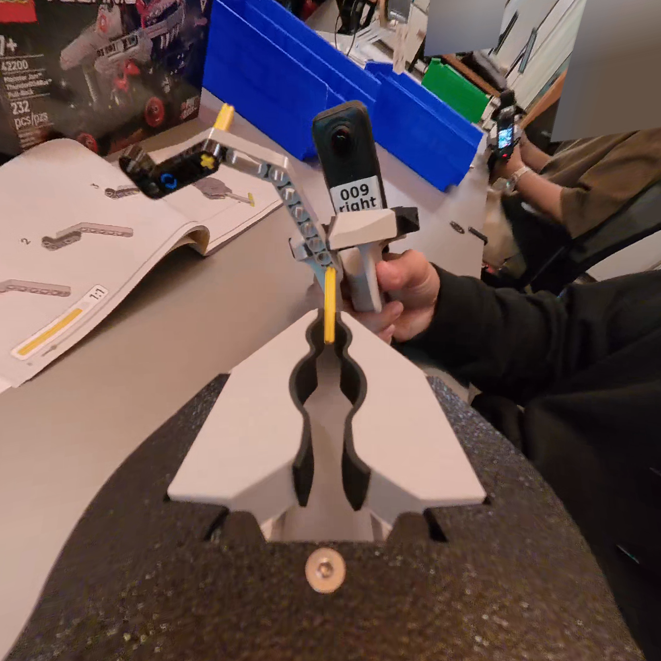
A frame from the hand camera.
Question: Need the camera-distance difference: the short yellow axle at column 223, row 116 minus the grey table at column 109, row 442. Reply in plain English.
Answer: Depth difference is -62 mm.

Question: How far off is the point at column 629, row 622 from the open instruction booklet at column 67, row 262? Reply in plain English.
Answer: It comes to 425 mm.

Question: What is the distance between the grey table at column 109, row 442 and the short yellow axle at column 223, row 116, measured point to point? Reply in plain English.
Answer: I'd say 175 mm.

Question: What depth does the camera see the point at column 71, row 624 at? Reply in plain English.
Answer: Depth: 44 mm.

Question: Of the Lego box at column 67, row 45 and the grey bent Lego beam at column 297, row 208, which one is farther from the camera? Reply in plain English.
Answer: The more distant is the Lego box.

